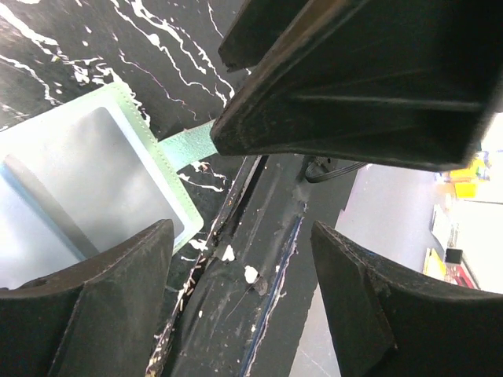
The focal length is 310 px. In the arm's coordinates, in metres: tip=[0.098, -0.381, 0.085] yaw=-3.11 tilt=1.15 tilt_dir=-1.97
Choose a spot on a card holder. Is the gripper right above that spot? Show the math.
Card holder: at (79, 189)
Spot straight below the gripper: (170, 227)
Offset right in the image: about -0.058 m
Offset up in the image: about 0.019 m
Image right, in the arm's axes = (cos(yaw), sin(yaw)) = (cos(-3.11), sin(-3.11)) = (-1.000, -0.032)
Image up, in the arm's axes = (-sin(yaw), cos(yaw)) = (0.032, -1.000)
Move = offset right * image right + offset up * image up = -0.058 * (-1.000, -0.032) + 0.019 * (0.032, -1.000) = (0.059, -0.017) m
New position = tip + move = (0.098, -0.381) + (0.059, -0.017) = (0.157, -0.398) m
Length of the move = sqrt(0.059^2 + (-0.017)^2) = 0.061 m
Lined up (within 0.02 m)? 0.061 >= 0.02, so no
